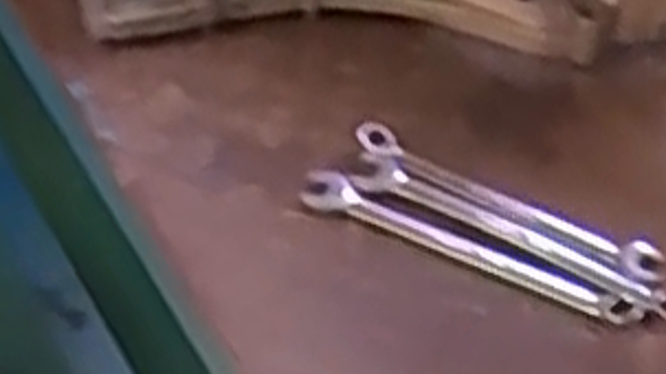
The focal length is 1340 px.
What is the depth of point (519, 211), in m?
0.612
